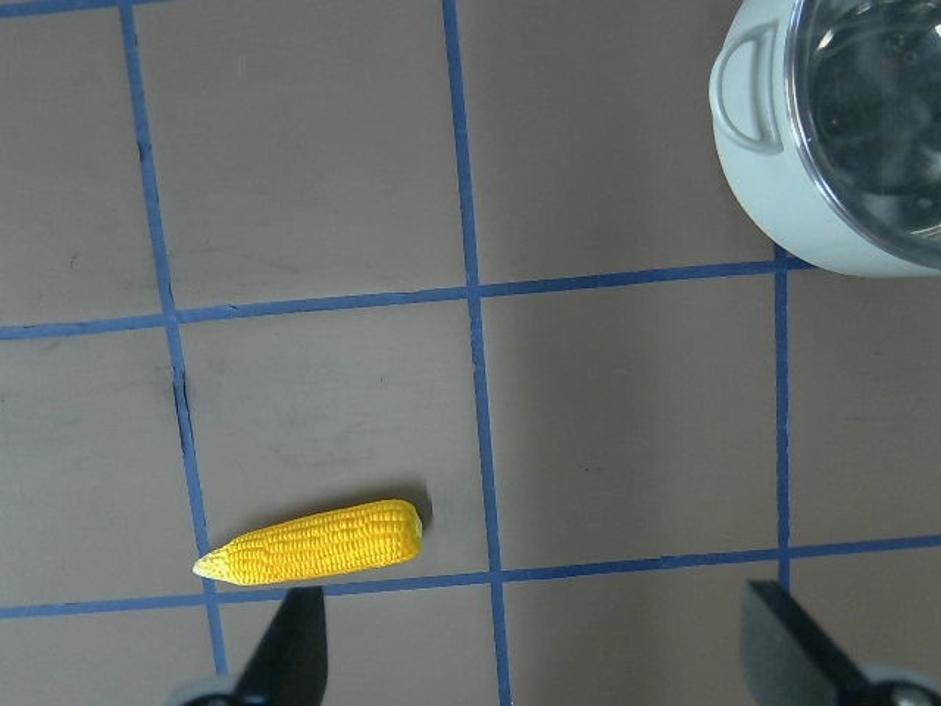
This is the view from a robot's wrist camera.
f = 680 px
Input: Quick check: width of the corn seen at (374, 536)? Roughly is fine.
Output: 47 mm
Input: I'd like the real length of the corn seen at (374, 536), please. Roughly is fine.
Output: 185 mm
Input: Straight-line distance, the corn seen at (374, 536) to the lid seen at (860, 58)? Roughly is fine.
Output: 482 mm
